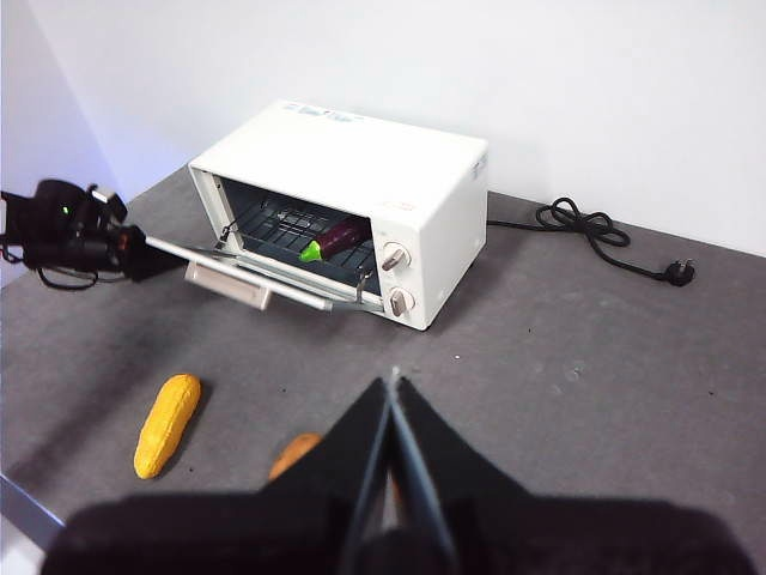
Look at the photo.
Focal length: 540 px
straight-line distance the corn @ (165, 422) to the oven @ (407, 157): 0.44 m.
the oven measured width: 0.43 m.
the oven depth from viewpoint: 0.70 m.
